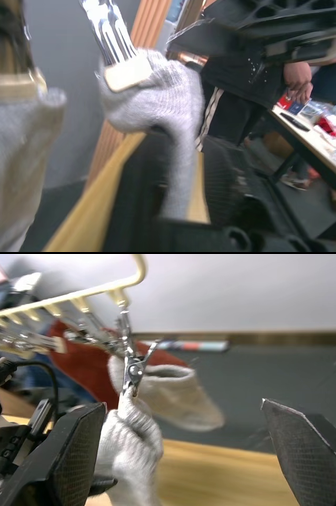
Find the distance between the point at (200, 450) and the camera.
about 37.7cm
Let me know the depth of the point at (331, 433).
about 6.7cm
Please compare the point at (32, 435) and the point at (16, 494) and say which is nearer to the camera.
the point at (16, 494)
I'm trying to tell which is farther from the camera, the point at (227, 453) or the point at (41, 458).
the point at (227, 453)
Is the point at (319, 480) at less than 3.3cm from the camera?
no
